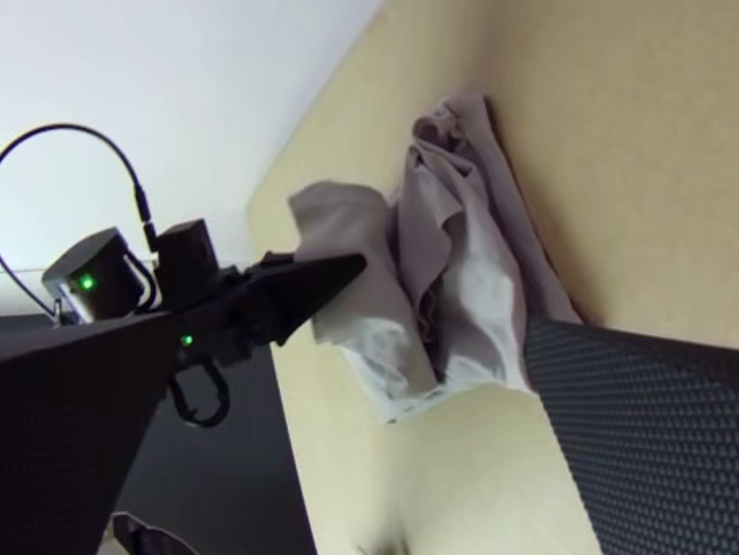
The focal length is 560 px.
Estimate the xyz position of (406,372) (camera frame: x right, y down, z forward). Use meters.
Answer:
(0.030, 0.079, 0.452)

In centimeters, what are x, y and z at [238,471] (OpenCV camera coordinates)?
(-45.1, 69.9, 185.1)

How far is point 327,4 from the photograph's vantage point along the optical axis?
0.530 metres

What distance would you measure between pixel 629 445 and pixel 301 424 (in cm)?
88.1

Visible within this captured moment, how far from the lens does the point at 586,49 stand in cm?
30.8

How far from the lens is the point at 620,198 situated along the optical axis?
0.309 m

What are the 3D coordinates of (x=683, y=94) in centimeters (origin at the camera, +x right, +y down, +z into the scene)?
(17.2, -9.2, 25.5)

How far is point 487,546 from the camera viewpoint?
477 millimetres

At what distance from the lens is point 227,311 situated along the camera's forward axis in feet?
1.253

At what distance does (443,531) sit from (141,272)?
0.400 metres

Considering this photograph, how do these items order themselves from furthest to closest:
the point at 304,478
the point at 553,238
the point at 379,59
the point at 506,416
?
the point at 304,478 > the point at 379,59 > the point at 506,416 > the point at 553,238

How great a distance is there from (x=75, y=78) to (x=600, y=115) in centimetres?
54.3

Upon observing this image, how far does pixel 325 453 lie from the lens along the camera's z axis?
82.5 cm

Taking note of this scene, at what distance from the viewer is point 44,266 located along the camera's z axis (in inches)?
44.67

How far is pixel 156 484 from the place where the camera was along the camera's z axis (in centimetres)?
173.2

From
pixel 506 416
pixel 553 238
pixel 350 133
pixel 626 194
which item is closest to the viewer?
pixel 626 194

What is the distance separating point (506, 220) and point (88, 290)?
0.306m

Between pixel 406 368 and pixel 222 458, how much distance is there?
1601 mm

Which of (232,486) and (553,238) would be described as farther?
(232,486)

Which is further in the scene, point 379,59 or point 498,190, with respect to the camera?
point 379,59

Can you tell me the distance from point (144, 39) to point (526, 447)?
0.534m

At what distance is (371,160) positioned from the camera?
0.579m
